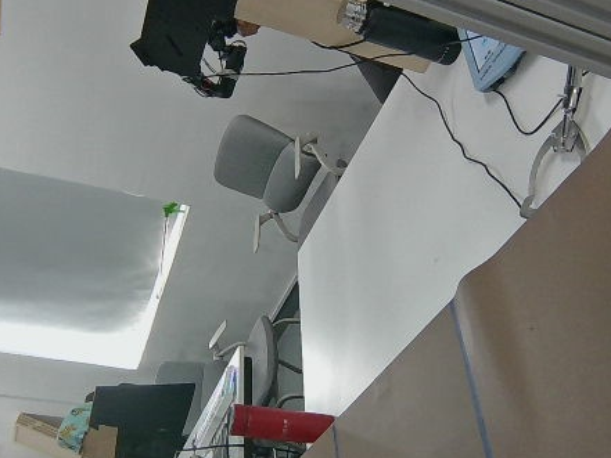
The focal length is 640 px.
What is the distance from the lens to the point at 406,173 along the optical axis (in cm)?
128.2

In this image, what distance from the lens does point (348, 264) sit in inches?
58.04

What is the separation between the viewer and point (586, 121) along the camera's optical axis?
2.656 feet

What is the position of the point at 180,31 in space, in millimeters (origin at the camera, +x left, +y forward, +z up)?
(231, 1193, 367)

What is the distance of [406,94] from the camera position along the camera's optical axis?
135.9cm

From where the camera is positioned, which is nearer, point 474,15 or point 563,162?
point 474,15

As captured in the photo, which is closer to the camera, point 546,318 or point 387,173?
point 546,318

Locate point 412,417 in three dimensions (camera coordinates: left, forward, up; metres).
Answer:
(-0.145, 0.870, -0.257)

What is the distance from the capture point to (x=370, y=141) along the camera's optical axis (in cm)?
149.1

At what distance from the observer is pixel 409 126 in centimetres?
131.3

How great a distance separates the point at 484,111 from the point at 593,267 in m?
0.50

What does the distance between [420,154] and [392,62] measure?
0.615ft

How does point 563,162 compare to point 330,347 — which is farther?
point 330,347

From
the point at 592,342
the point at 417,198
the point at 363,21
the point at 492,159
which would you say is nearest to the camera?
the point at 592,342

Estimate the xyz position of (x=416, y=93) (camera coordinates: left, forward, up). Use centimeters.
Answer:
(-22.7, 131.6, 27.8)

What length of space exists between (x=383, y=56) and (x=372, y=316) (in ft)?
1.69

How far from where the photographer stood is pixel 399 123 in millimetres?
1361

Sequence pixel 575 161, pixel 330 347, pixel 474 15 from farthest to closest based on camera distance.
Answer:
pixel 330 347 → pixel 575 161 → pixel 474 15

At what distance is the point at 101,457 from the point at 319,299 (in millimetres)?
1061

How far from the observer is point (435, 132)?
3.920 feet

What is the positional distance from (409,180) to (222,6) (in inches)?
18.85

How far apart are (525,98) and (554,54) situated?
0.45 metres

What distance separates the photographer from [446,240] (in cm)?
107.9
